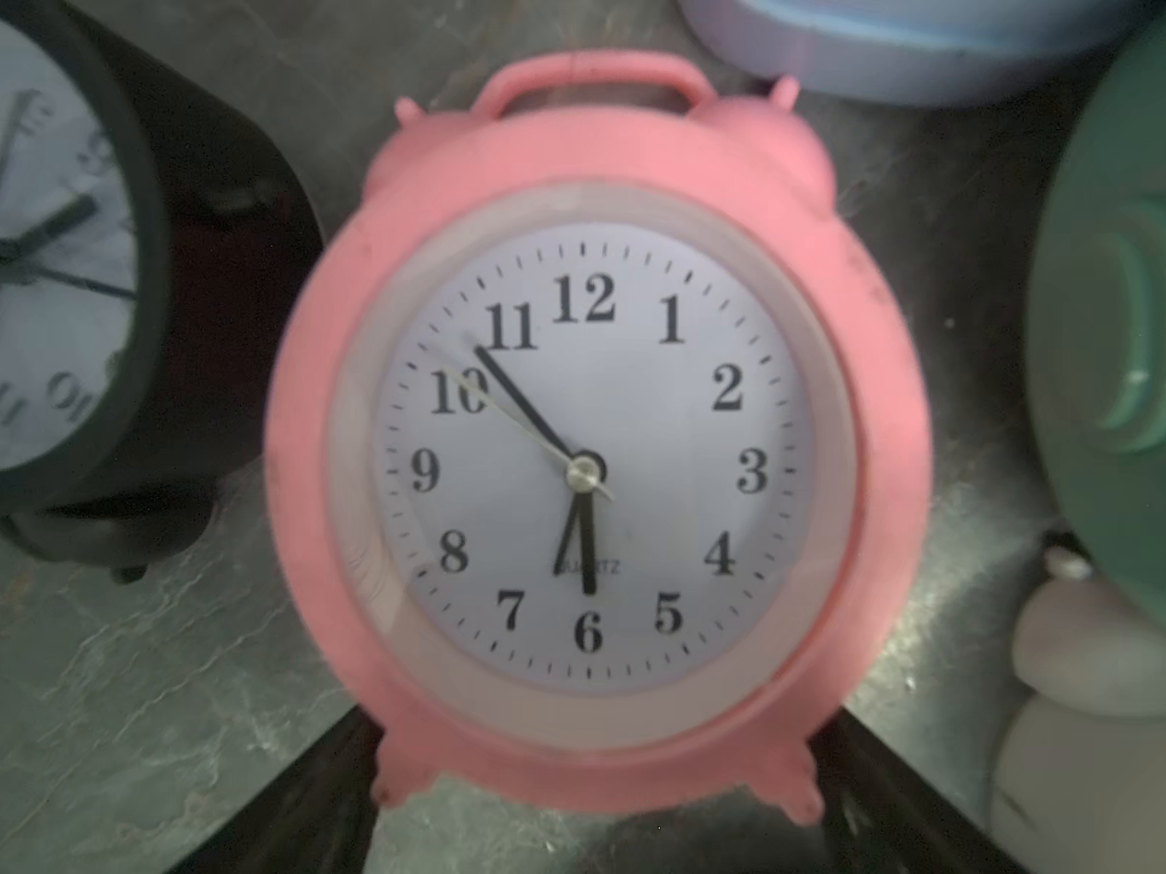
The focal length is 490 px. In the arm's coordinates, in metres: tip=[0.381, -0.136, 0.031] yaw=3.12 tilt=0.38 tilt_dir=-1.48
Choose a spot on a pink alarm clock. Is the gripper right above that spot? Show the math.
Pink alarm clock: at (597, 432)
Where the gripper would land: (600, 718)
Offset right in the image: about 0.001 m
Offset up in the image: about 0.053 m
Image right, in the arm's axes = (cos(yaw), sin(yaw)) = (cos(3.12), sin(3.12)) = (-1.000, 0.022)
Image up, in the arm's axes = (-sin(yaw), cos(yaw)) = (-0.022, -1.000)
Move = offset right * image right + offset up * image up = 0.001 * (-1.000, 0.022) + 0.053 * (-0.022, -1.000) = (-0.002, -0.053) m
New position = tip + move = (0.381, -0.136) + (-0.002, -0.053) = (0.379, -0.189) m
Distance to move = sqrt((-0.002)^2 + (-0.053)^2) = 0.053 m
Lined up (within 0.02 m)? 0.053 >= 0.02, so no
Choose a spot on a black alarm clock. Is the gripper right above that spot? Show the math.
Black alarm clock: at (116, 241)
Where the gripper would land: (600, 718)
Offset right in the image: about -0.090 m
Offset up in the image: about 0.086 m
Image right, in the arm's axes = (cos(yaw), sin(yaw)) = (cos(3.12), sin(3.12)) = (-1.000, 0.022)
Image up, in the arm's axes = (-sin(yaw), cos(yaw)) = (-0.022, -1.000)
Move = offset right * image right + offset up * image up = -0.090 * (-1.000, 0.022) + 0.086 * (-0.022, -1.000) = (0.088, -0.088) m
New position = tip + move = (0.381, -0.136) + (0.088, -0.088) = (0.469, -0.224) m
Distance to move = sqrt(0.088^2 + (-0.088)^2) = 0.124 m
Lined up (within 0.02 m)? 0.124 >= 0.02, so no
